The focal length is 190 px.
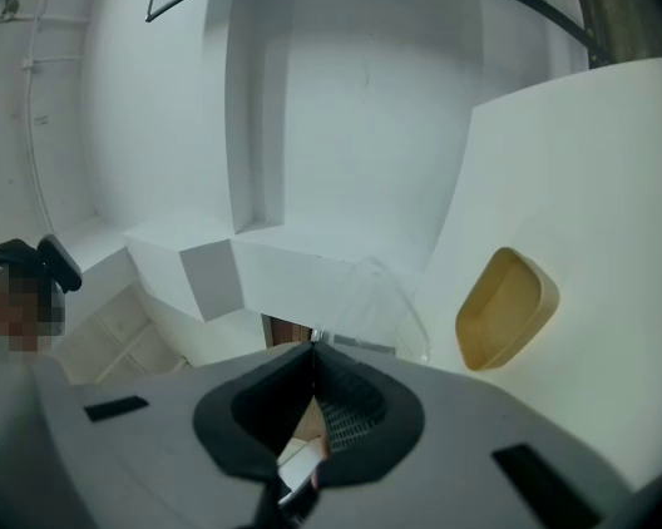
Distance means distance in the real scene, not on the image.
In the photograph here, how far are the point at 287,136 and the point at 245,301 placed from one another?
2.457ft

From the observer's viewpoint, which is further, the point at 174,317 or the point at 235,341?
the point at 174,317

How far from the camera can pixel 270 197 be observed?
0.737 meters

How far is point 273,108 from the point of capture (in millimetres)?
542

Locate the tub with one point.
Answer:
[505,306]

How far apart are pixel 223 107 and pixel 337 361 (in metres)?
0.728

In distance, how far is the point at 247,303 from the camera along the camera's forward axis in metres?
0.856

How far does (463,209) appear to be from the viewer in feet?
1.300

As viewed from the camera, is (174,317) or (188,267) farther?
(174,317)

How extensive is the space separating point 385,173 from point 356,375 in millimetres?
674

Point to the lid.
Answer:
(384, 303)

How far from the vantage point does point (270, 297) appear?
79.1 cm

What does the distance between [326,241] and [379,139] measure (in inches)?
16.02

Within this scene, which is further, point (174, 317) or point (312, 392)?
point (174, 317)

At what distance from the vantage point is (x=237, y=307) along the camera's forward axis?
855 mm

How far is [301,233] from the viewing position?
74.0cm

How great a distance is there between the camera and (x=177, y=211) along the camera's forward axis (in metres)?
0.690

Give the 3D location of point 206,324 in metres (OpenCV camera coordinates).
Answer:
(-0.915, 0.457, 1.211)

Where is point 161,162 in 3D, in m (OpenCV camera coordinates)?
(-0.741, -0.443, 0.574)
